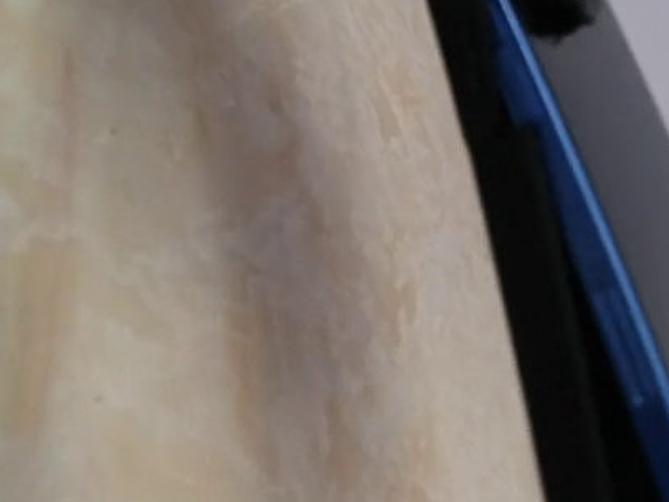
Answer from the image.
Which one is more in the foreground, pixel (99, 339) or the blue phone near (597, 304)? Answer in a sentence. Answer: Of pixel (99, 339) and the blue phone near (597, 304), the shallower in depth is the blue phone near (597, 304).
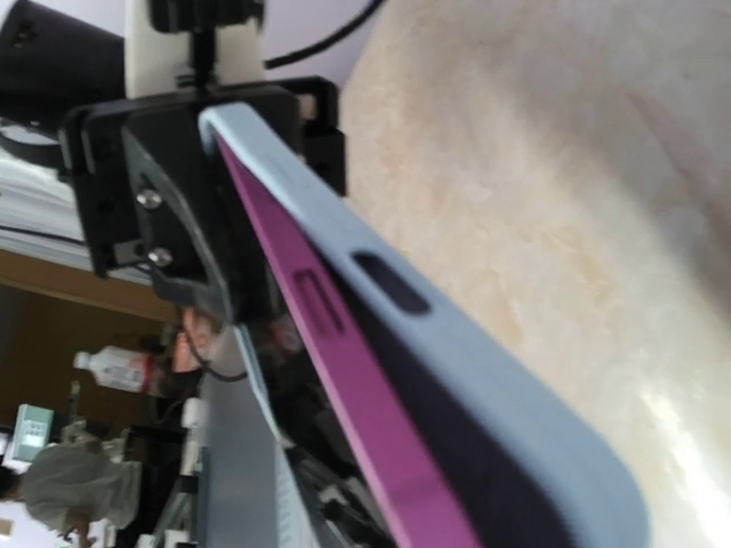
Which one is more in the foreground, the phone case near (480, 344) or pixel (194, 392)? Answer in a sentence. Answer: Of the phone case near (480, 344) and pixel (194, 392), the shallower in depth is the phone case near (480, 344).
